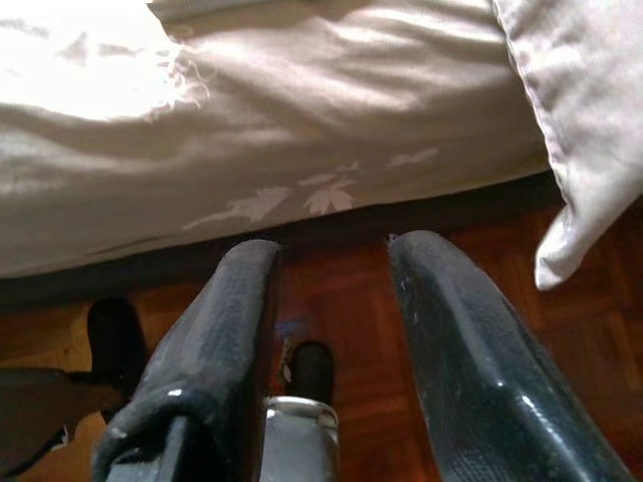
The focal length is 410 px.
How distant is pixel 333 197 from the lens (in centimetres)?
35.8

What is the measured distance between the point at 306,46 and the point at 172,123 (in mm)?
99

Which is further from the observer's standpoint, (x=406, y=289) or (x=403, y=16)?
(x=403, y=16)

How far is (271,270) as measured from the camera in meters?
0.082

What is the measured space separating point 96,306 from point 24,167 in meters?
0.478

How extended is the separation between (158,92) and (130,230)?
127 millimetres

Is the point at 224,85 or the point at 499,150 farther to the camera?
the point at 499,150

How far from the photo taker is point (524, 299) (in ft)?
2.346

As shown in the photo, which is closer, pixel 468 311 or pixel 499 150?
pixel 468 311

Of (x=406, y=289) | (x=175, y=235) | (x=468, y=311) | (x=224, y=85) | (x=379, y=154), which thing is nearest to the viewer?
(x=468, y=311)

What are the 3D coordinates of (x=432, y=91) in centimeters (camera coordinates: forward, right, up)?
(26.4, 7.6, 9.7)

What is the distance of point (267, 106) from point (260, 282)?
0.683 feet

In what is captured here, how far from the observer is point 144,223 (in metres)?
0.322

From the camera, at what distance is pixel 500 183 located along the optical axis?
38.1 cm

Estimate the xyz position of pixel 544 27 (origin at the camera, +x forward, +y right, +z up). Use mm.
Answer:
(210, 120, 112)

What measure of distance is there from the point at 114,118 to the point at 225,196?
0.320 ft

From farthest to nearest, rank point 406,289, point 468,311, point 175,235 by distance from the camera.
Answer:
1. point 175,235
2. point 406,289
3. point 468,311

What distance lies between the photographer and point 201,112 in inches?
10.01

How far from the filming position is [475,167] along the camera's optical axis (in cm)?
33.3

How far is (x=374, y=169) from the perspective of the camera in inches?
12.70

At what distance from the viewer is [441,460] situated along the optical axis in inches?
2.84

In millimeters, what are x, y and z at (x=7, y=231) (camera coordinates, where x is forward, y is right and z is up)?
(289, -226, 4)

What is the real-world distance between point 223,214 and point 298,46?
0.155 meters
